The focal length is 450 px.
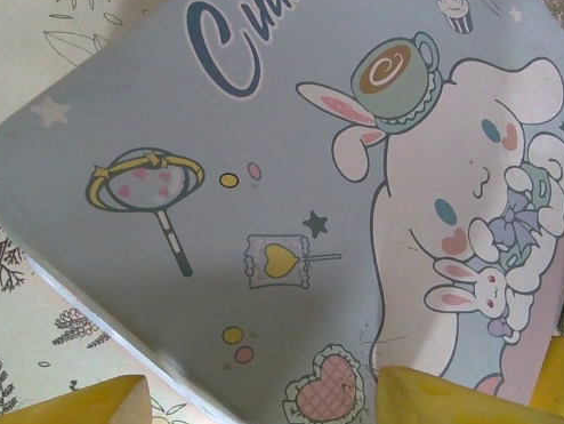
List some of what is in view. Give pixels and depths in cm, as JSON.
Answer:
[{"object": "tin lid", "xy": [341, 162], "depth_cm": 10.4}]

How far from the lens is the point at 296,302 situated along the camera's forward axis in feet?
0.296

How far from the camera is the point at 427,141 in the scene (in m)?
0.120

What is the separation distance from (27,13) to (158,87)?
0.107m

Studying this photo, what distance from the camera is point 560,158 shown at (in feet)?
0.475

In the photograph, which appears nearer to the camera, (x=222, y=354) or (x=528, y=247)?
(x=222, y=354)

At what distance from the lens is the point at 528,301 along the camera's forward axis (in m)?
0.123

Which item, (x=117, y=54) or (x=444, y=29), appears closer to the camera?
(x=117, y=54)

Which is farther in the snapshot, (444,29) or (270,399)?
(444,29)

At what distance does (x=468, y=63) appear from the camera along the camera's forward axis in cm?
13.5

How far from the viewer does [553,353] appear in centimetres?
12.2

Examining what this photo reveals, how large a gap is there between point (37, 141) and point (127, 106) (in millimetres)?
18

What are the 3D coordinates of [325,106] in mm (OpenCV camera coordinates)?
(10, -25, 106)

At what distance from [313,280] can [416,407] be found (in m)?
0.031

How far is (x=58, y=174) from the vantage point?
7.6cm

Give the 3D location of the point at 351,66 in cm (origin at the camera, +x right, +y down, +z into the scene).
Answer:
(1.7, -3.6, 11.3)

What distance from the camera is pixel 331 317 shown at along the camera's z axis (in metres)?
0.093

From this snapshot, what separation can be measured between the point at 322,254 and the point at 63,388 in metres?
0.093
